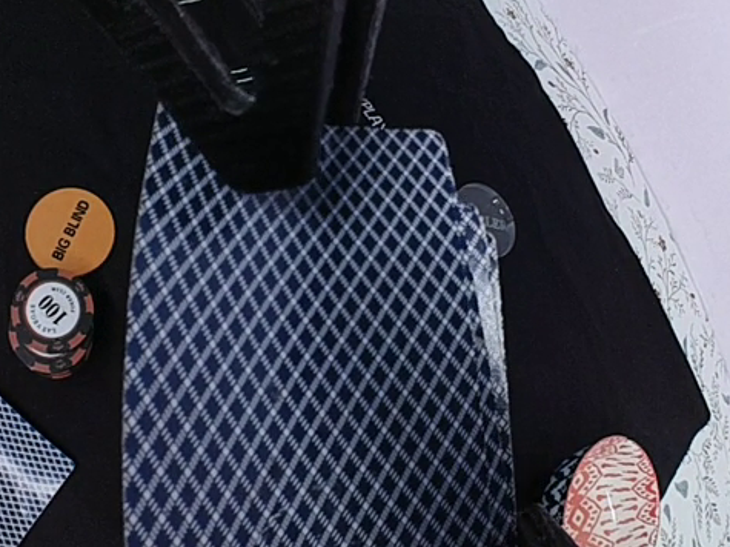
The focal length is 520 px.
Q1. Looking at this photo, what's the depth of the spot at x=712, y=540? Measure in mm. Leave out the unit.
A1. 443

Q2. Say the depth of the spot at x=288, y=246. Measure in mm. Leave out the unit.
A2. 84

Q3. What's the distance from my viewpoint to the spot at x=102, y=116? Measure in mm. Leave out the unit.
A3. 268

Q4. In this picture, how far from the camera is the spot at x=657, y=60? Measure in mm. Leave out the unit.
A4. 493

